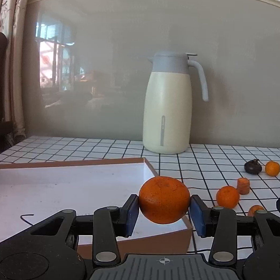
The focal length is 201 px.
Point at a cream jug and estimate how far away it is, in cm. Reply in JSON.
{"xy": [167, 116], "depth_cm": 50.5}
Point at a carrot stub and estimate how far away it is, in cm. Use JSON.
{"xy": [243, 185], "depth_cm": 36.0}
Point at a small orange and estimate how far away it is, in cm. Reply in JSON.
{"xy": [272, 168], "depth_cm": 43.1}
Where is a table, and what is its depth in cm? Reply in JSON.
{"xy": [111, 150], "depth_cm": 54.1}
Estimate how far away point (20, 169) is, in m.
0.310
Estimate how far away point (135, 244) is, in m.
0.185
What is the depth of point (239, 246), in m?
0.234
